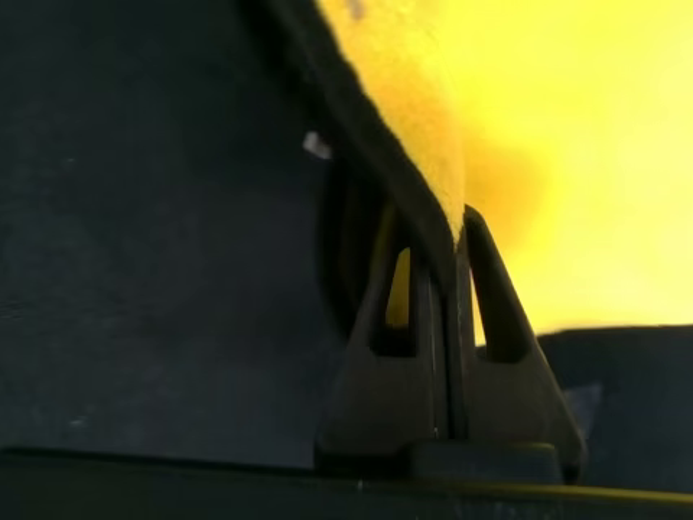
please estimate depth for pixel [171, 304]
(in inches) Round it. Just the number.
7
distance camera pixel [653, 393]
(in inches) Round it. Just the number.
8
What's the distance to the black-trimmed yellow cloth at pixel [624, 145] from the camera position in inches? Round it. Just the number.
7
